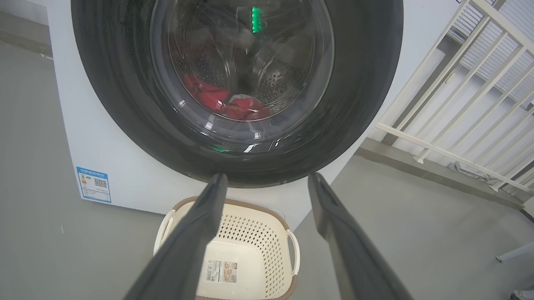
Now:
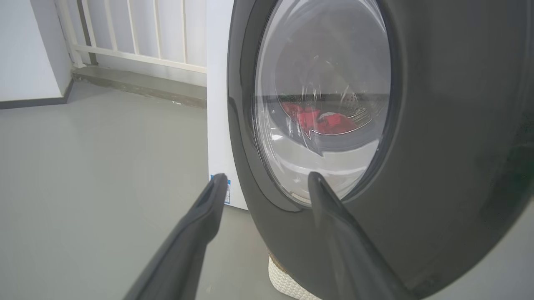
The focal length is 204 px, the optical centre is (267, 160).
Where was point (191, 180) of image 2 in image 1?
[55, 170]
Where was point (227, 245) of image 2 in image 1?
[103, 259]
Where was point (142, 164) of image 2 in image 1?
out of view
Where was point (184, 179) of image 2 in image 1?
[44, 169]
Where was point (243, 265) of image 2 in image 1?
[125, 282]
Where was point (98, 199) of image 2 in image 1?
out of view
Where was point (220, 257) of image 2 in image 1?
[90, 276]
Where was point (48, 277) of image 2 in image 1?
out of view
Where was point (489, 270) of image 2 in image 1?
[377, 245]
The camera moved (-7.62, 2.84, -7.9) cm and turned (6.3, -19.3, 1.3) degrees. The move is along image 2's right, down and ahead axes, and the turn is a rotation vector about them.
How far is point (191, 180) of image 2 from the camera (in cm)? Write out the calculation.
In image 1: (55, 170)
Lens distortion: too large to triangulate
Depth ≈ 71.3 cm
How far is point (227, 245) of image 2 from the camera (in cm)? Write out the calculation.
In image 1: (103, 259)
Lens distortion: too large to triangulate
Depth ≈ 55.4 cm
